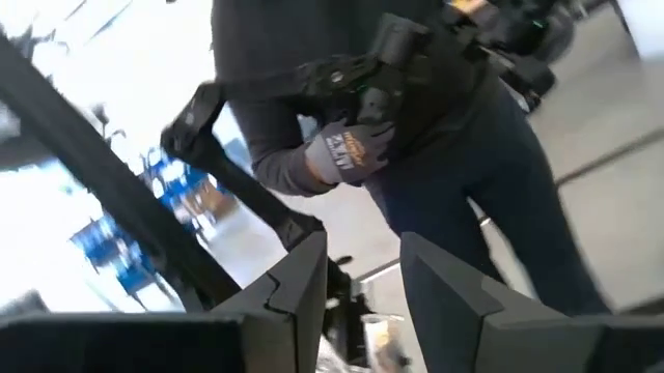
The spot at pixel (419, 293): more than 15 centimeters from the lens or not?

nope

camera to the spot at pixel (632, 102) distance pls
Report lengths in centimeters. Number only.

218.4

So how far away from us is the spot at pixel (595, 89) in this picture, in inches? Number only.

101.5

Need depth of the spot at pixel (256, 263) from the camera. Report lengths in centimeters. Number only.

346.6

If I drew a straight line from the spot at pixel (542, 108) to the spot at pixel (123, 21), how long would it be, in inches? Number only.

159.1

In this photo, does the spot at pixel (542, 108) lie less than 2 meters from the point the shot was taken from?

nope

